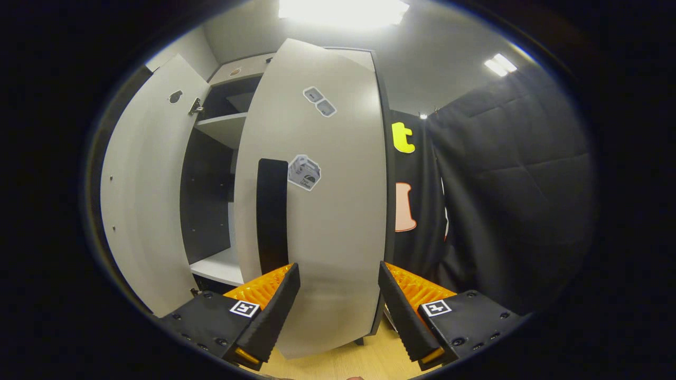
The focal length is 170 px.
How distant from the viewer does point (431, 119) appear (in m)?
0.968

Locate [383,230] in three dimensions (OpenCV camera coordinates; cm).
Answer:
(7.9, 7.4, 28.6)

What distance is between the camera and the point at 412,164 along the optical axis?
96.0 centimetres

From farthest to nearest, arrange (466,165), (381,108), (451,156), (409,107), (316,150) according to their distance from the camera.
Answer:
1. (409,107)
2. (451,156)
3. (466,165)
4. (381,108)
5. (316,150)

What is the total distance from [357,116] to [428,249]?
3.096 feet

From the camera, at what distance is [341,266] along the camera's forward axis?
26.6 centimetres

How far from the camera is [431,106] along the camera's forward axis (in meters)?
1.010

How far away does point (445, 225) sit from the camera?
2.952ft

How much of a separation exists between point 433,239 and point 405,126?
0.872 m

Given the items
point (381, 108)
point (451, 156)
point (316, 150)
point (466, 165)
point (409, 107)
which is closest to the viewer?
point (316, 150)

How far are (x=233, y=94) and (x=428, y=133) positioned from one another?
1183 millimetres

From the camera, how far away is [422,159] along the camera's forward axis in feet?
3.239

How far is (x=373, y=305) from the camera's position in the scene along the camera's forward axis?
277mm

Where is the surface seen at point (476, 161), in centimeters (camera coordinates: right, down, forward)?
(71.1, -19.1, 63.7)

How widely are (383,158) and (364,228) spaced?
14.7 centimetres

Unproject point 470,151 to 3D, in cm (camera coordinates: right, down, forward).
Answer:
(70.6, -25.6, 66.9)

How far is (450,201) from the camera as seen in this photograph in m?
0.868

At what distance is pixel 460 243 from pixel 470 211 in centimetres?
23.1

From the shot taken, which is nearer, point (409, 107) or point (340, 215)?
point (340, 215)

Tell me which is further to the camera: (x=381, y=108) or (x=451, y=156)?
(x=451, y=156)

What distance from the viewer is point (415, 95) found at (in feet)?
3.410

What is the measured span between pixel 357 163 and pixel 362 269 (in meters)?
0.214

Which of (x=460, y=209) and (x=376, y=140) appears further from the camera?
(x=460, y=209)
